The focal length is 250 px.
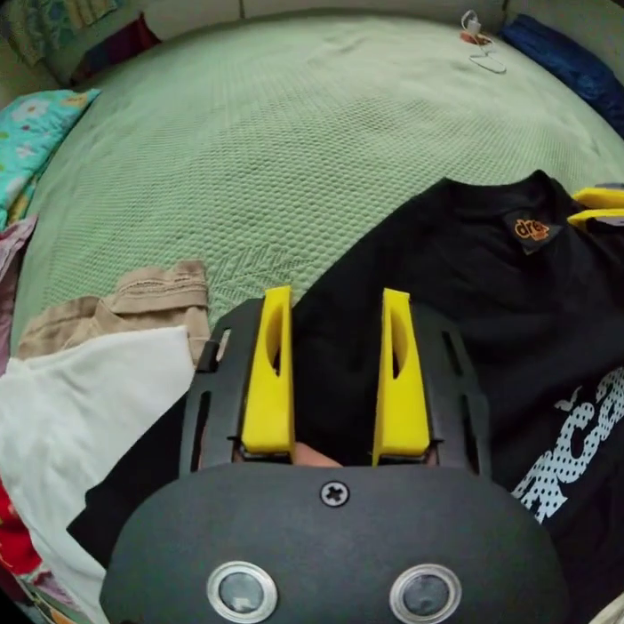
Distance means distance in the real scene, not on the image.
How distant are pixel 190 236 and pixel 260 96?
260mm

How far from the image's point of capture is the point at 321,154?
0.773 feet

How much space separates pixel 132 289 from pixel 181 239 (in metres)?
0.068

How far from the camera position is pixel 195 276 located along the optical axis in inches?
7.60

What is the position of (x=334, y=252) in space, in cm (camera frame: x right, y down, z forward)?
(1.8, -4.9, 20.1)

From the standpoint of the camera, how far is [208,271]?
0.202m

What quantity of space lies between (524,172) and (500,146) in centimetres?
5.6

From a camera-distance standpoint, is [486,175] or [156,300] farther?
[486,175]

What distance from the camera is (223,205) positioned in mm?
222

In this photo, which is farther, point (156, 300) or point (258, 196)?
point (258, 196)

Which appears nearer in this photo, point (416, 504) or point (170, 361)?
point (416, 504)

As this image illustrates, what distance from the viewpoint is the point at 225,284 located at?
0.650 feet

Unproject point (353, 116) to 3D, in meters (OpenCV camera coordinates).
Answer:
(0.047, -0.248, 0.258)

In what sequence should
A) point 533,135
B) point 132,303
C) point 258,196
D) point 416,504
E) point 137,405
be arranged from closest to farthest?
point 416,504, point 137,405, point 132,303, point 258,196, point 533,135

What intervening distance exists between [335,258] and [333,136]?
164 mm

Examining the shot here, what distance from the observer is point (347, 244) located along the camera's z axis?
0.202 meters

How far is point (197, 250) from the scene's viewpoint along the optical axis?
0.209 meters

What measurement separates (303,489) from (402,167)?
0.280 meters

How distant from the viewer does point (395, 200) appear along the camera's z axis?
21.4 cm

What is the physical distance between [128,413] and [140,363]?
0.036m

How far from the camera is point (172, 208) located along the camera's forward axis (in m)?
0.230

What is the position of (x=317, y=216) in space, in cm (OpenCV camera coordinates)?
(0.4, -8.4, 21.2)

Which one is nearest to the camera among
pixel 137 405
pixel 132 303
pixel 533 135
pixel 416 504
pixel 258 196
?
pixel 416 504
